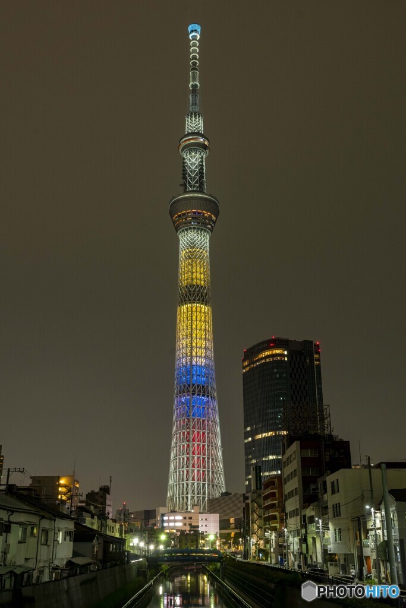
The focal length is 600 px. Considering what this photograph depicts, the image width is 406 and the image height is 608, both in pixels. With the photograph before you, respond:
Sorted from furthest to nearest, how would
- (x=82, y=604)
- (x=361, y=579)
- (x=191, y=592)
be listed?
(x=191, y=592) → (x=361, y=579) → (x=82, y=604)

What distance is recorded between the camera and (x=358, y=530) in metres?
59.8

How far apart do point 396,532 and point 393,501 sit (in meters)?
2.37

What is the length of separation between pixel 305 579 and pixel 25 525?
20.4 m

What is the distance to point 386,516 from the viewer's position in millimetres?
28969

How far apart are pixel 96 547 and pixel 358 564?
2886 centimetres

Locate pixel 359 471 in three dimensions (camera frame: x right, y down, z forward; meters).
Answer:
(16.90, 18.09, 65.00)

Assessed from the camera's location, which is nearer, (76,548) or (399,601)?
(399,601)

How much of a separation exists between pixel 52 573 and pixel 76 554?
45.2ft

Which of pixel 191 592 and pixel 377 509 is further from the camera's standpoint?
pixel 191 592

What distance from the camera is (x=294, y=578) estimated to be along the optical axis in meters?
41.1

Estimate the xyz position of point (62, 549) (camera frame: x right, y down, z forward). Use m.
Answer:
(-12.43, 21.69, 53.25)

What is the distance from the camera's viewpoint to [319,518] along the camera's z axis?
7312 cm

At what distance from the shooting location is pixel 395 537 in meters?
47.6

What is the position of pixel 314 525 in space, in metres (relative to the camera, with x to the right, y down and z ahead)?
(13.81, 27.36, 74.56)

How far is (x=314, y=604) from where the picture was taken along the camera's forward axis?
33.1 meters

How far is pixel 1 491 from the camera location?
54031mm

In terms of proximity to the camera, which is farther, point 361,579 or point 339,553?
point 339,553

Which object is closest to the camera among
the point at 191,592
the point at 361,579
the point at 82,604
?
the point at 82,604

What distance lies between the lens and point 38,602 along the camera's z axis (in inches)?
1209

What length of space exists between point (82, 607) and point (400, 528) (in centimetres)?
2442

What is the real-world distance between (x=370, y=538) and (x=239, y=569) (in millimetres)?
26930

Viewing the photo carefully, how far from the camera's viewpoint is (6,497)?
149 ft
